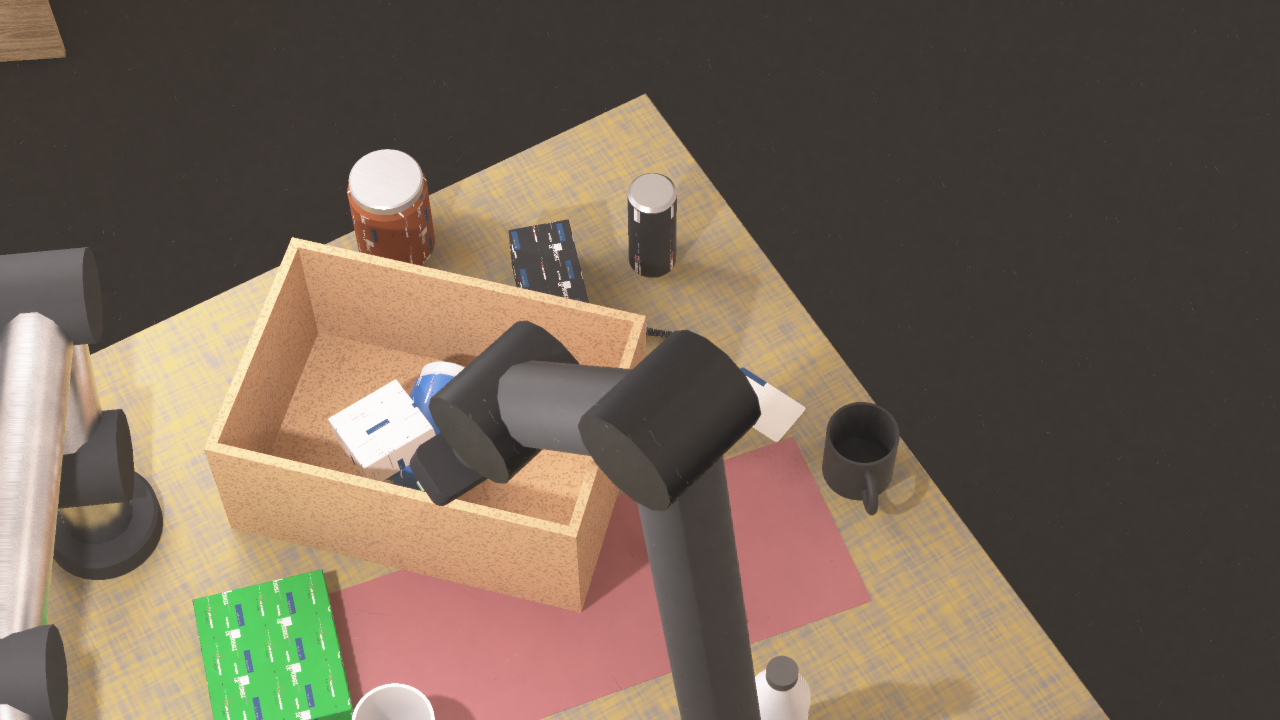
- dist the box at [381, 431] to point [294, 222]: 1.4 m.
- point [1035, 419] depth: 3.4 m.
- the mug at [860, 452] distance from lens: 2.5 m.
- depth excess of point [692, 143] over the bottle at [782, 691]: 1.6 m.
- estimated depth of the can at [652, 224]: 2.5 m.
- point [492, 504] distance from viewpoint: 2.4 m.
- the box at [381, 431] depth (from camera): 2.4 m.
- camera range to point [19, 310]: 2.2 m.
